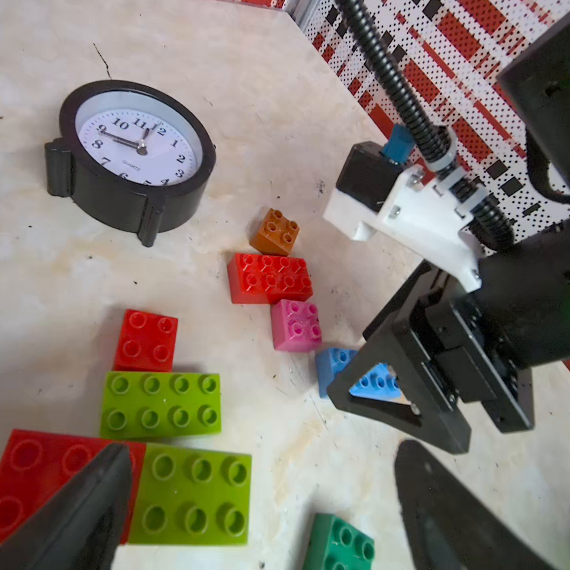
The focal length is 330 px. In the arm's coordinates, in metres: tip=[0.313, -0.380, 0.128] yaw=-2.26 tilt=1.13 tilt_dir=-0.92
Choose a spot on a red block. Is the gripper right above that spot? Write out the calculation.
Red block: pixel (23, 480)
Spot straight below the gripper: (201, 477)
Offset right in the image ≈ -0.063 m
Offset up in the image ≈ -0.002 m
Image right, in the arm's axes = (cos(yaw), sin(yaw)) = (cos(-2.26), sin(-2.26)) = (-0.636, -0.772)
Image up, in the arm's axes = (-sin(yaw), cos(yaw)) = (0.772, -0.636)
Move = offset right × image right + offset up × image up = -0.063 × (-0.636, -0.772) + (-0.002) × (0.772, -0.636) = (0.039, 0.050) m
Goal = tip + move = (0.313, -0.380) + (0.039, 0.050) = (0.352, -0.330) m
Distance to move = √(0.039² + 0.050²) = 0.063 m
Lined up (within 0.02 m)? 0.063 ≥ 0.02, so no
